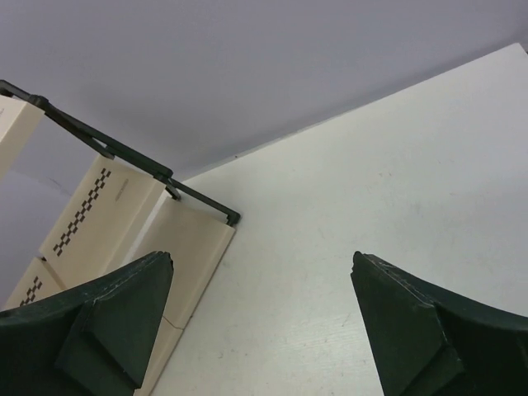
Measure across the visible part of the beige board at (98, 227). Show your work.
True size: about 22.3 cm
Edge pixels: (64, 282), (134, 170)
Apparent size = sqrt((134 - 64)^2 + (282 - 170)^2) = 132 px
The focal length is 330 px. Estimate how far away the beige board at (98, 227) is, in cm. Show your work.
Distance = focal length * true size / apparent size = 330 * 22.3 / 132 = 55.8 cm
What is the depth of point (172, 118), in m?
0.71
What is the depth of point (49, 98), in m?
0.66
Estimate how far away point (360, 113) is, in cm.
67.1
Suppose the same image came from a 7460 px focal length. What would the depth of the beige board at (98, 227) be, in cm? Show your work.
Distance = focal length * true size / apparent size = 7460 * 22.3 / 132 = 1260.3 cm
